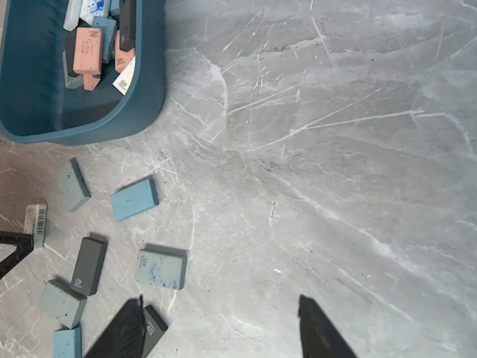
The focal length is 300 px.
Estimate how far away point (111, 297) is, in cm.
28.0
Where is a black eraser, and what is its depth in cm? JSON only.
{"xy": [92, 252], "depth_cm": 28.5}
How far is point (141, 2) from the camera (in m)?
0.253
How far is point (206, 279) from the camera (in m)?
0.255
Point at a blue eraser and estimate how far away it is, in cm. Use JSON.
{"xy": [136, 198], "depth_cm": 28.2}
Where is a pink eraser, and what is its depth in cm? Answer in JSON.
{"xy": [89, 37], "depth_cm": 30.3}
